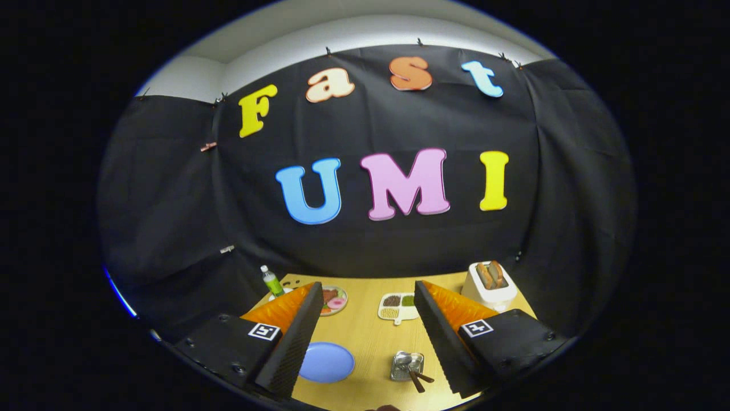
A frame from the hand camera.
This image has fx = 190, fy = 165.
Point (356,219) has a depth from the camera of 80 centimetres.
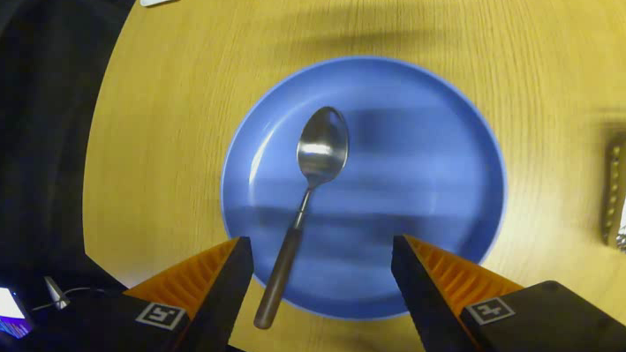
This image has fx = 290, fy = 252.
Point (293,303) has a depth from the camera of 20 centimetres.
